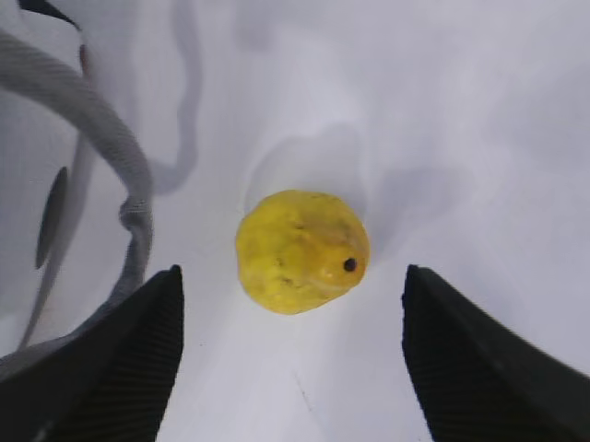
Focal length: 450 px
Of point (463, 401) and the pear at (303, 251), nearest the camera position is point (463, 401).
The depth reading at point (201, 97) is 29.8 centimetres.
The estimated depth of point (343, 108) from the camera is 29.0 centimetres.
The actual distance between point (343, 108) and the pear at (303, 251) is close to 10.9 centimetres.
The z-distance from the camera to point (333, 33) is 29.4 centimetres.
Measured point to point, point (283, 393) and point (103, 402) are 23.0 centimetres apart.
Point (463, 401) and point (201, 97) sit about 25.6 centimetres from each other.
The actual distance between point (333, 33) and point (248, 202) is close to 12.2 centimetres.
